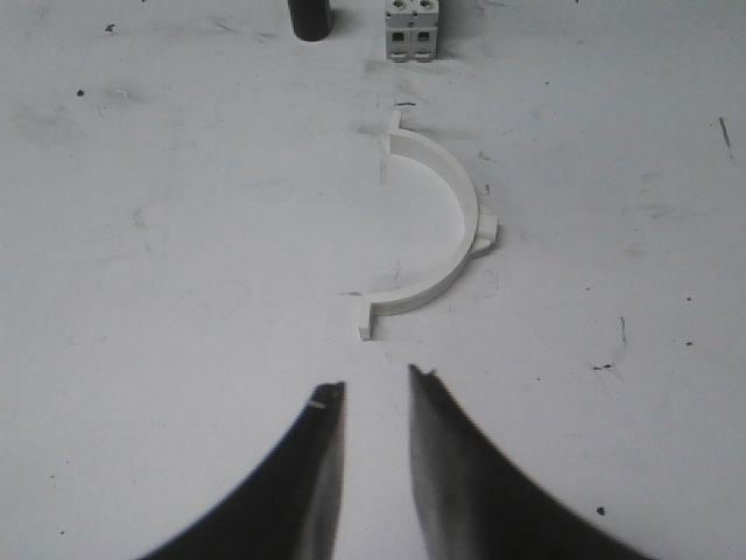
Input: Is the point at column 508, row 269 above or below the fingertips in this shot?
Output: The point at column 508, row 269 appears above the fingertips in the shot.
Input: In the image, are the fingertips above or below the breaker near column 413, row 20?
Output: The fingertips appear below the breaker near column 413, row 20 in the image.
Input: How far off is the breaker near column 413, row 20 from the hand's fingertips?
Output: The gap is 33.6 cm.
